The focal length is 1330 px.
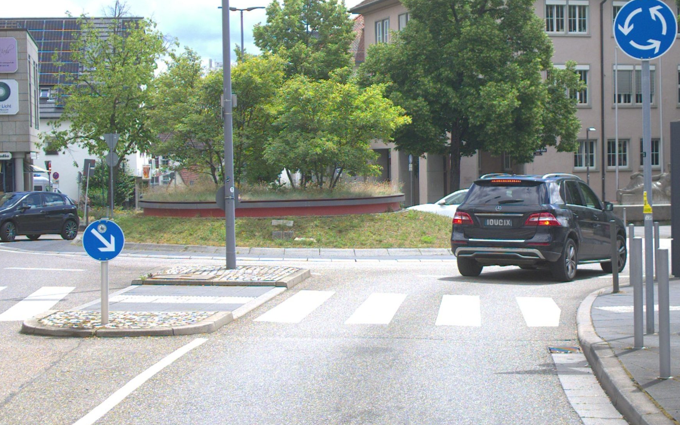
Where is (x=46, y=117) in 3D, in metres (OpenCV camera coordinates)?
(-13.81, -4.43, 62.64)

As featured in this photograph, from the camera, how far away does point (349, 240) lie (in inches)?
1199

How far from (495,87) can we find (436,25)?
5569 millimetres

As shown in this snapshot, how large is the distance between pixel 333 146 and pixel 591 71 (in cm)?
3859

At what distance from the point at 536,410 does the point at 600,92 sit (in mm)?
60266

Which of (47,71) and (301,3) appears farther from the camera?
(301,3)

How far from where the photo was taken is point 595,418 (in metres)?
9.02

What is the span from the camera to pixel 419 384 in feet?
34.2

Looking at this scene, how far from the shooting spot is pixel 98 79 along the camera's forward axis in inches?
2438

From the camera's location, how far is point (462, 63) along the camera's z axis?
5670 cm

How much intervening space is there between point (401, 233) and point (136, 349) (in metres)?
19.4

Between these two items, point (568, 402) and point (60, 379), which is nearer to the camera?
point (568, 402)

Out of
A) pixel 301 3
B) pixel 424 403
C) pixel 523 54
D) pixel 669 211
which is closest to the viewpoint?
pixel 424 403

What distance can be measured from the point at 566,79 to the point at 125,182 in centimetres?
2076

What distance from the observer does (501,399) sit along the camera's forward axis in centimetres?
967

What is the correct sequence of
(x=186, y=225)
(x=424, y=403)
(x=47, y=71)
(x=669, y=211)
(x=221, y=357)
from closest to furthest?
(x=424, y=403), (x=221, y=357), (x=186, y=225), (x=669, y=211), (x=47, y=71)

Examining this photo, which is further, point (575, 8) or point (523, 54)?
point (575, 8)

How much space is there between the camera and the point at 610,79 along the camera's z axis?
6787 centimetres

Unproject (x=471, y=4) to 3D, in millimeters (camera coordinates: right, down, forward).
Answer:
(5752, -9063, 58301)

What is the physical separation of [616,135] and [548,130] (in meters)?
12.2

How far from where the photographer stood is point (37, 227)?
3871 cm

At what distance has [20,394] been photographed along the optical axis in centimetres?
975

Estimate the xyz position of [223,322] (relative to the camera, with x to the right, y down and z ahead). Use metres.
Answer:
(-1.21, 1.13, 13.78)
